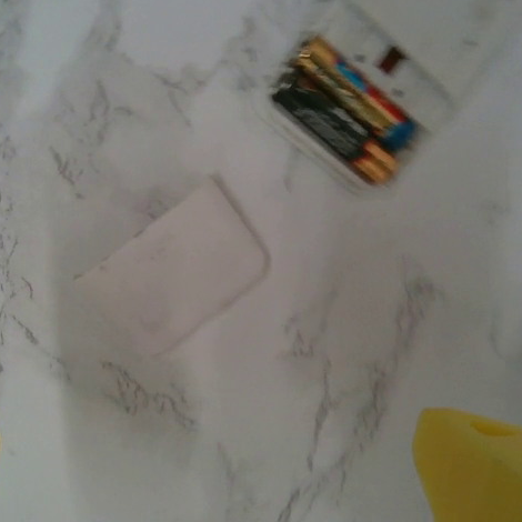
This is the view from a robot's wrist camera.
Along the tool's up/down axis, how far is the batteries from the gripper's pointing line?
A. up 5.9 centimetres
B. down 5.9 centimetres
A
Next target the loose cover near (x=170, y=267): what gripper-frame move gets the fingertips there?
Left 1.2 centimetres / up 0.9 centimetres / forward 6.0 centimetres
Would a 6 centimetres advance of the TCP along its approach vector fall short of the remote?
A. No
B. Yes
B
